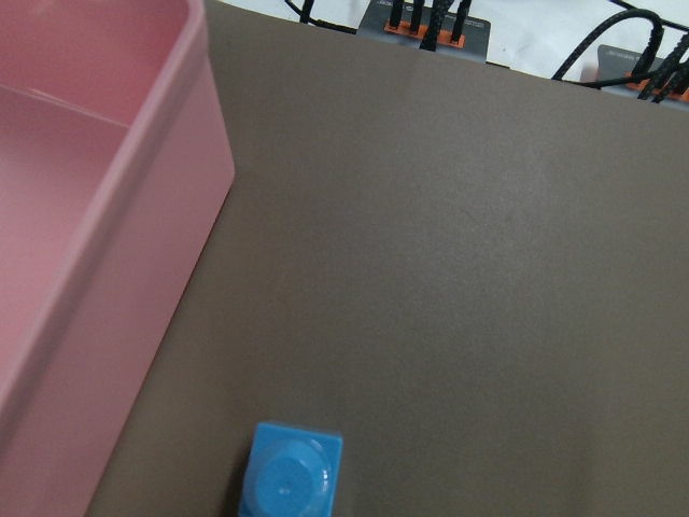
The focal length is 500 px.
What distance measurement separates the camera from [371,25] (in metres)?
0.362

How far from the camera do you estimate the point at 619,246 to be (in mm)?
237

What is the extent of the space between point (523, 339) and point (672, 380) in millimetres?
67

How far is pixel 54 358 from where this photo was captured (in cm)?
13.1

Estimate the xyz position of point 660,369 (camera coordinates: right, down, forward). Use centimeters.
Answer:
(14.0, 5.0, 22.1)

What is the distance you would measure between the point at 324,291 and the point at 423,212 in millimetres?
61

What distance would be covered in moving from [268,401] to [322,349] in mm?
32

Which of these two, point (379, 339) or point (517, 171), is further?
point (517, 171)

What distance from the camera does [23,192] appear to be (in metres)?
0.236

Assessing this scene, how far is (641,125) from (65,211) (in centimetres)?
28.8

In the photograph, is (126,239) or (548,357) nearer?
(126,239)

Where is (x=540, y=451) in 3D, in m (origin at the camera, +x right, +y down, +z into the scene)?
(0.083, 0.083, 0.211)

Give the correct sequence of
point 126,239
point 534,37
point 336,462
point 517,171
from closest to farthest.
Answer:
point 126,239 < point 336,462 < point 517,171 < point 534,37

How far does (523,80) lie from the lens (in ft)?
0.857

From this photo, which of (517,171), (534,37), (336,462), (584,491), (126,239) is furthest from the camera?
(534,37)

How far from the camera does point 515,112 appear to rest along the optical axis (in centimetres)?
25.6

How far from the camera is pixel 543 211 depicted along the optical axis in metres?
0.241

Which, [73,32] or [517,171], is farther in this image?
[517,171]

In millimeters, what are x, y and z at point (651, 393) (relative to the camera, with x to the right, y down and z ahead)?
(135, 60, 219)

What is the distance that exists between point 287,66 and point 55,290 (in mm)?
180

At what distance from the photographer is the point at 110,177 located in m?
0.130

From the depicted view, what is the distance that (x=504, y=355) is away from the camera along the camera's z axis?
22.2 cm

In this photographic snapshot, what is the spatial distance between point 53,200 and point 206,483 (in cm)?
14.8
